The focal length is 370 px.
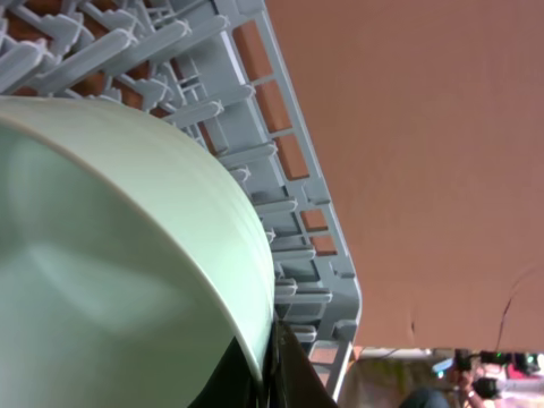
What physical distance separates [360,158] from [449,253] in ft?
0.565

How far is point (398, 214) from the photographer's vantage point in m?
0.489

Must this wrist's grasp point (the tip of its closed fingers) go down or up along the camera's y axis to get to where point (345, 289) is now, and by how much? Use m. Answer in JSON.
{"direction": "down", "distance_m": 0.063}

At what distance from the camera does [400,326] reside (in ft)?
1.879

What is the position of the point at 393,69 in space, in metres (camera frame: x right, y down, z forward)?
(0.135, -0.149, 0.409)

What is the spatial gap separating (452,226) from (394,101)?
0.175 metres

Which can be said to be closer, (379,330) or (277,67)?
(277,67)

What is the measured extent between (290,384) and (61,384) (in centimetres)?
10.8

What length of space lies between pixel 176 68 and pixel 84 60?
147 millimetres

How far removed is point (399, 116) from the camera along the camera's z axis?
0.430 meters

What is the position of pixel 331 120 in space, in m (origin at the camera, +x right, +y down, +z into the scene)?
(0.074, -0.105, 0.463)

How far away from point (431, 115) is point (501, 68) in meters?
0.077

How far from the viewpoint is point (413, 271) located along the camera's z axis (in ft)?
1.709

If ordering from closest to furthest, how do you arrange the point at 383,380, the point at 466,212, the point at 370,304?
the point at 466,212 < the point at 370,304 < the point at 383,380

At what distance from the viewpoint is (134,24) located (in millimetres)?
269

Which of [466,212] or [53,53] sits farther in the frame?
[466,212]

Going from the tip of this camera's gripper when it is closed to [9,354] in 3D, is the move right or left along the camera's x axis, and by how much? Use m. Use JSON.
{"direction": "left", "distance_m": 0.088}

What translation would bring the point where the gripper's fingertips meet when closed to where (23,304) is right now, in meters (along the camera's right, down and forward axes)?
(-0.087, 0.002, 0.035)

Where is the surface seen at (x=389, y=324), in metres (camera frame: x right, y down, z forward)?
(0.183, 0.189, 0.579)

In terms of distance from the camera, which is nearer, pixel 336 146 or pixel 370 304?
pixel 336 146

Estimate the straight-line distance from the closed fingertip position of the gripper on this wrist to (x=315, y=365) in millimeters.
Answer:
292

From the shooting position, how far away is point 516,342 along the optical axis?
0.505m

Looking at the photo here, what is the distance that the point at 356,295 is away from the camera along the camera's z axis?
1.371 ft

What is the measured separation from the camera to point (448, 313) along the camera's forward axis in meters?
0.529

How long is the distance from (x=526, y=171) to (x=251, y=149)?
304 millimetres

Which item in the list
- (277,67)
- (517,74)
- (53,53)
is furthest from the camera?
(517,74)

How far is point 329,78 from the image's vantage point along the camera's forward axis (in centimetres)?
43.9
